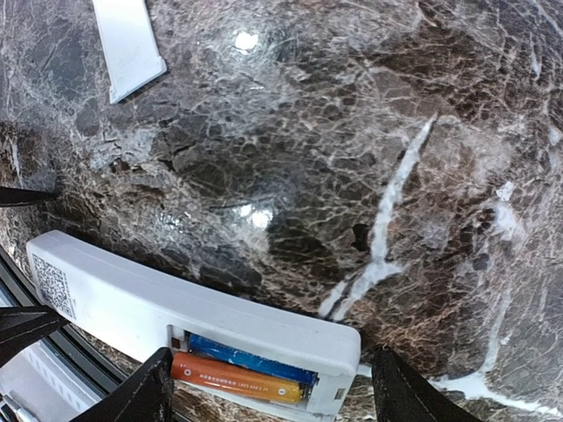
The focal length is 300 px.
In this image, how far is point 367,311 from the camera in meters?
0.091

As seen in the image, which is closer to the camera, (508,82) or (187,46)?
(508,82)

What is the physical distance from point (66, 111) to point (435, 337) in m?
0.174

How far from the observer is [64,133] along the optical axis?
0.367 ft

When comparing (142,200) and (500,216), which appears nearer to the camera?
(500,216)

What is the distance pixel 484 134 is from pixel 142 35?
0.115 m

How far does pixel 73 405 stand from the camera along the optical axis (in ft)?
0.625

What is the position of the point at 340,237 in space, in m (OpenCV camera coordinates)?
(0.020, 0.008, 0.088)

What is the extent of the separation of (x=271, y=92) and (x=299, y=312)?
7.1cm

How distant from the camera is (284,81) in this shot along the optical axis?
0.266 feet

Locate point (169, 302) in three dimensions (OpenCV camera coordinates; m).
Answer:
(-0.034, 0.030, 0.091)

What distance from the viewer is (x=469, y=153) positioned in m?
0.071

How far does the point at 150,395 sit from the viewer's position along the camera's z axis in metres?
0.072

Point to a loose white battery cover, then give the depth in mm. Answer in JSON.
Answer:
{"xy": [128, 45], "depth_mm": 90}

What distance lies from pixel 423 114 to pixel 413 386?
0.074 m

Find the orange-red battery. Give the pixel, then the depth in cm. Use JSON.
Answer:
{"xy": [236, 379], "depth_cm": 8.5}

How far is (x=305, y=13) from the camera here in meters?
0.074

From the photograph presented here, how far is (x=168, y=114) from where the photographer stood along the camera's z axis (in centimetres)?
9.4

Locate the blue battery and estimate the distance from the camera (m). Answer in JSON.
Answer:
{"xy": [251, 356], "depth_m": 0.085}
